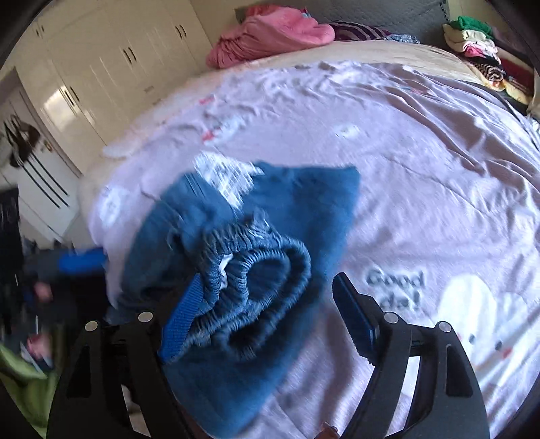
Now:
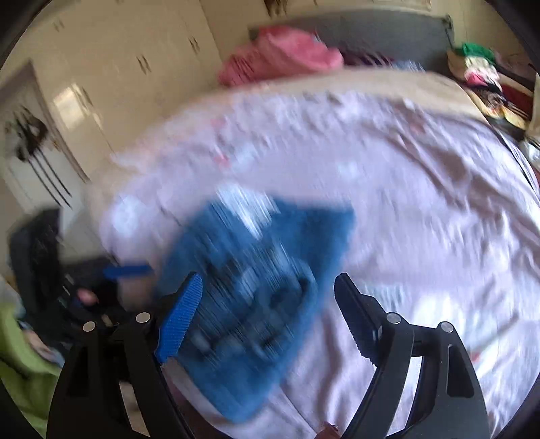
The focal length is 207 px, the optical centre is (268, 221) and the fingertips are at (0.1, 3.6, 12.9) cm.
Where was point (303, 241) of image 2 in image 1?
[296, 213]
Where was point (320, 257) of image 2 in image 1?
[320, 232]
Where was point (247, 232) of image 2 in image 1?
[224, 200]
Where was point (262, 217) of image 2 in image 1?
[243, 183]
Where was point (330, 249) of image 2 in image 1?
[332, 221]
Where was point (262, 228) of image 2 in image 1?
[242, 195]
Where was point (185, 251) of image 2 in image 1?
[153, 228]
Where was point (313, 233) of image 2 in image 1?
[310, 204]
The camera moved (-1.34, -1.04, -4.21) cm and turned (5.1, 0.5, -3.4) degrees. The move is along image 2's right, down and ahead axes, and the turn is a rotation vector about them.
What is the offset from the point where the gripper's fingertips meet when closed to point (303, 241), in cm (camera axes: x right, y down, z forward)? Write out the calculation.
Same point in image 1: (296, 213)
Lens distortion: small
With the camera's turn undone = (296, 213) rotated by (-5.1, -0.5, 3.4) degrees = (294, 233)
Shift in x = 294 - 303 = -9 px, too small to triangulate
Depth by eye ≈ 20.1 cm
Right of the camera = (x - centre x) · depth / focal length = (303 - 268) · 20.1 / 207 = 3.4 cm
Down from the camera = (y - centre y) · depth / focal length = (241 - 221) · 20.1 / 207 = 1.9 cm
Offset = (right, down, depth) - fingertips = (3.4, 1.9, 20.1) - (0.1, 3.6, 12.9) = (3.3, -1.7, 7.2) cm
Would closing now pinch that exact spot? no
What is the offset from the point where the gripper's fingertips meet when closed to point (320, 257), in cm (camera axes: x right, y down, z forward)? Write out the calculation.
Same point in image 1: (320, 232)
Lens distortion: small
With the camera's turn undone = (320, 232) rotated by (-5.1, -0.5, 3.4) degrees = (317, 254)
Shift in x = 317 - 320 = -3 px, too small to triangulate
Depth by eye ≈ 18.6 cm
Right of the camera ≈ 4.9 cm
Down from the camera ≈ 3.3 cm
Offset = (right, down, depth) - fingertips = (4.9, 3.3, 18.6) - (0.1, 3.6, 12.9) = (4.8, -0.3, 5.7) cm
Would closing now pinch that exact spot? no
